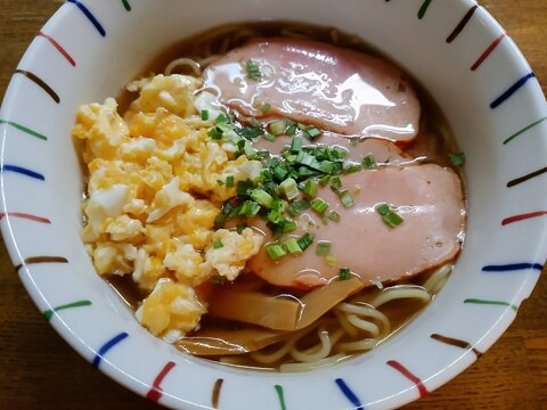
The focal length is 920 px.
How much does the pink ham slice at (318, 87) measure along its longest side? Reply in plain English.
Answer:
At its longest, the pink ham slice at (318, 87) measures roughly 85 mm.
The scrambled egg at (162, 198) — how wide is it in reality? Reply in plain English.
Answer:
The width across the scrambled egg at (162, 198) works out to 63 mm.
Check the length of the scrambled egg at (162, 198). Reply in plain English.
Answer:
The object referred to as the scrambled egg at (162, 198) is roughly 90 mm long.
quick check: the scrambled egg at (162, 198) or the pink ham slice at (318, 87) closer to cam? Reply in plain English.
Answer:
Between the scrambled egg at (162, 198) and the pink ham slice at (318, 87), the one that comes first in depth is the scrambled egg.
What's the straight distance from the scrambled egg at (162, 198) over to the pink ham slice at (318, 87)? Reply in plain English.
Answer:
Between the scrambled egg at (162, 198) and the pink ham slice at (318, 87), the distance is 87 mm.
